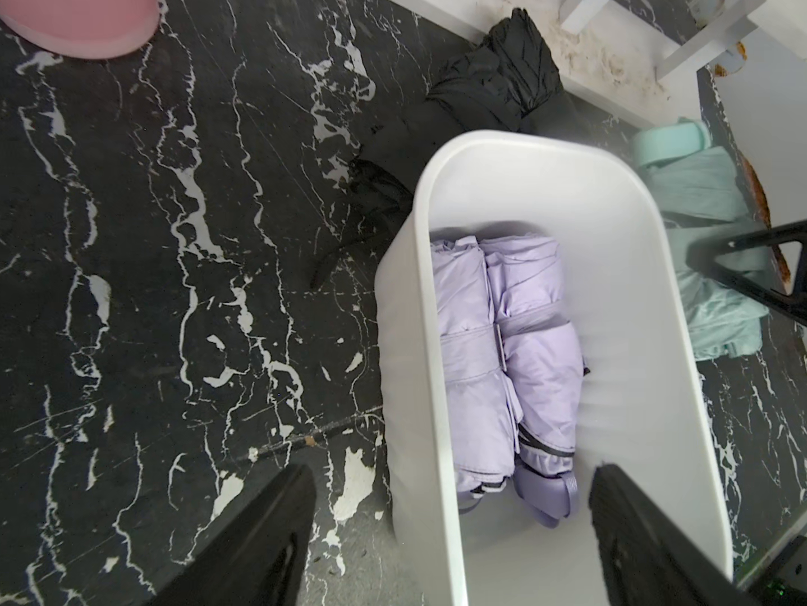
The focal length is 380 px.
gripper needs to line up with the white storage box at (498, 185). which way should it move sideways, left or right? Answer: right
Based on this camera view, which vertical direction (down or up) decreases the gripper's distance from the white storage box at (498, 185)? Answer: up
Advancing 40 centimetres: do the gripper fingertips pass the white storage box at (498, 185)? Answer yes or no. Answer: yes
